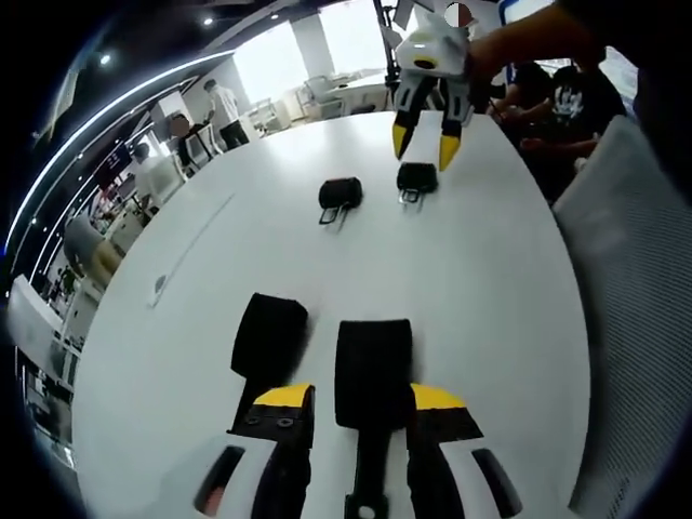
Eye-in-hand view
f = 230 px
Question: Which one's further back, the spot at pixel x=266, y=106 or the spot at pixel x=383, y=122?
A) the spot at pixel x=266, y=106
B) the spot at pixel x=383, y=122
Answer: A

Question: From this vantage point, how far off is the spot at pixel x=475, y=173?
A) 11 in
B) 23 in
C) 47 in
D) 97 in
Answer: A

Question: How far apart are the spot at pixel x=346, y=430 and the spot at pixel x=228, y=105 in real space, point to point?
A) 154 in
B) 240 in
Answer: A

